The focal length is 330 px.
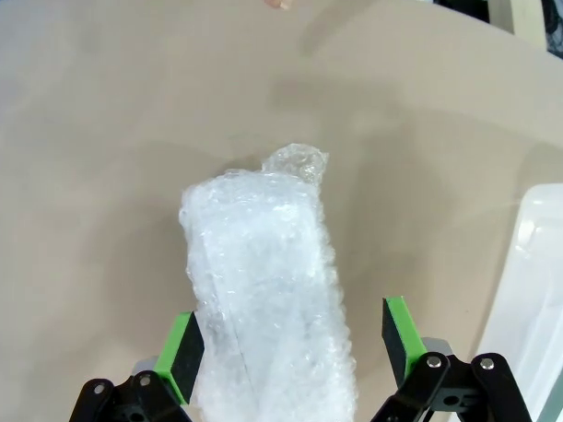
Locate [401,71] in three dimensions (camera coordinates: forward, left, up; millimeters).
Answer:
(193, -77, 90)

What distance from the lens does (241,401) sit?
139mm

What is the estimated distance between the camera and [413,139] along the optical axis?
0.659 feet

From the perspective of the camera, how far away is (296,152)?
198 mm

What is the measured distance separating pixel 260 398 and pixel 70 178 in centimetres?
18.4

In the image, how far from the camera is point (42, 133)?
19.1cm

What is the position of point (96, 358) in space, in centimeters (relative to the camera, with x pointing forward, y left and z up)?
(22.1, 14.9, -11.7)

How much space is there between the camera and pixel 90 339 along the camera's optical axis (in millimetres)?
218

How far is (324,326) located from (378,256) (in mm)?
93

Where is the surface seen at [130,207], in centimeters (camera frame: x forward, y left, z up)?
(20.2, 9.8, 0.2)

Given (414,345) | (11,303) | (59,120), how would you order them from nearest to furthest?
(414,345) < (59,120) < (11,303)

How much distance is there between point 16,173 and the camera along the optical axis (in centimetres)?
19.4

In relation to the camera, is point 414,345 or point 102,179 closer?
point 414,345

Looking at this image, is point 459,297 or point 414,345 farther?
point 459,297

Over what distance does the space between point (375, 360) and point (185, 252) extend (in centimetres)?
15.8

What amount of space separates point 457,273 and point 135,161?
0.767 feet

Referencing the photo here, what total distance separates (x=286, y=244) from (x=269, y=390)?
6.8 centimetres

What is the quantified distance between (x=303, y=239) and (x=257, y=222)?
0.76 inches

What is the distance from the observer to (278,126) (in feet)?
0.648

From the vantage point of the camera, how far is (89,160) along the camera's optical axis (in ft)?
0.643

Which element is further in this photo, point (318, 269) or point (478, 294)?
point (478, 294)

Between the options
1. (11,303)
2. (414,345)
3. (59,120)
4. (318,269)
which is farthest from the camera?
(11,303)

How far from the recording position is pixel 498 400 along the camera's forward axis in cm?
6.7
